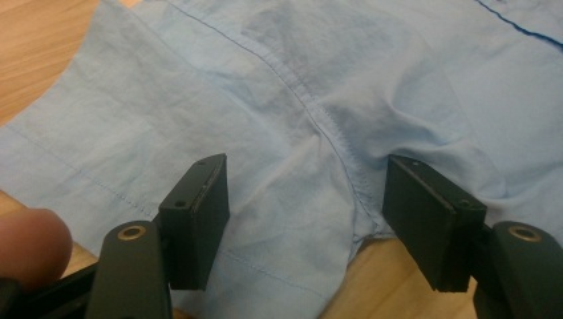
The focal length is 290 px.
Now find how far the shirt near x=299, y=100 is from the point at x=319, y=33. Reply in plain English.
Straight-line distance, the point at x=319, y=33 to the shirt near x=299, y=100: 3.8 centimeters.
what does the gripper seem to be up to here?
it looks like it's handling a piece of clothing, maybe to fold it or spread it out.
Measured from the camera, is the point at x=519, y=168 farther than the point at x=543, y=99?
No
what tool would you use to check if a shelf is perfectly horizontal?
a spirit level
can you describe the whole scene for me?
a light blue garment, which looks like a shirt, is spread loosely over a wood-look surface, with visible seams and some wrinkles. two black gripper fingers reach in from the bottom, one on each side. there's also a rounded reddish-brown thing at the lower left edge.
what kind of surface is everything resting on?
it's a light brown surface that looks like wood.
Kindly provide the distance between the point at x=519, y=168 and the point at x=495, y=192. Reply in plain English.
Straight-line distance, the point at x=519, y=168 to the point at x=495, y=192: 1.8 centimeters.
